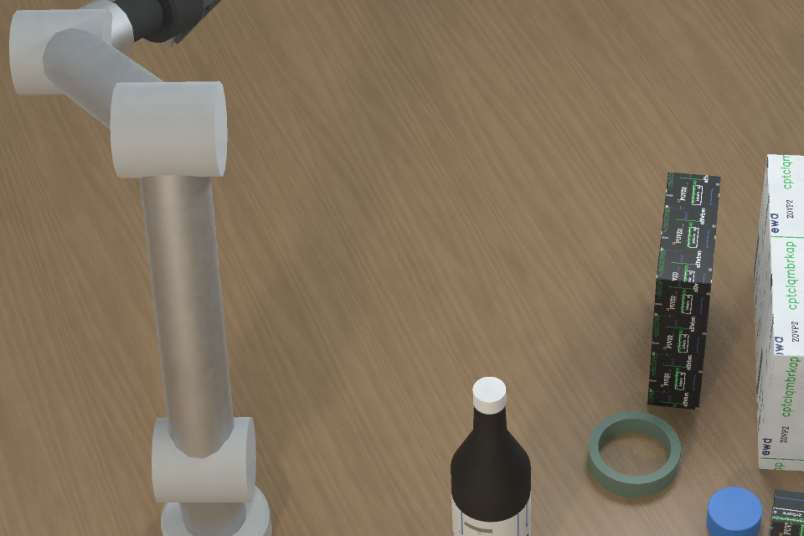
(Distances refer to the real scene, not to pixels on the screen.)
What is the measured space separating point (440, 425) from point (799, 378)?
396 millimetres

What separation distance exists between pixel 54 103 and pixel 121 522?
2.167 feet

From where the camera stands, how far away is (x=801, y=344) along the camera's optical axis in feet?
6.874

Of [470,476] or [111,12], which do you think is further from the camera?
[111,12]

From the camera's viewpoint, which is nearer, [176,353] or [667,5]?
[176,353]

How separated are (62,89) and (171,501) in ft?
1.366

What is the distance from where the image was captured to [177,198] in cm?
189.8

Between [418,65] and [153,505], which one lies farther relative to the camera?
[418,65]

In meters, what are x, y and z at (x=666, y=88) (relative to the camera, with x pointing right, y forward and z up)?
(0.326, 2.625, 0.222)

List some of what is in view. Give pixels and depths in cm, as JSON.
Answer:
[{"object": "box", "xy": [683, 290], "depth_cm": 214.5}]

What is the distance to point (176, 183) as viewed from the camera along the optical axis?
189.0cm

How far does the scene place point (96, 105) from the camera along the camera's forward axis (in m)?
1.968

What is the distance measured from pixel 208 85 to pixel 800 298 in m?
0.656

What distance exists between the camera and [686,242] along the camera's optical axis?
85.47 inches

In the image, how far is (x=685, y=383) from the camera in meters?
2.250

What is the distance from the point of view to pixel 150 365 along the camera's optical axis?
2354mm

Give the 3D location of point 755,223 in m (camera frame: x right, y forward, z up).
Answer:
(0.409, 2.464, 0.052)

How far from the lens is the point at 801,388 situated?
6.959 ft
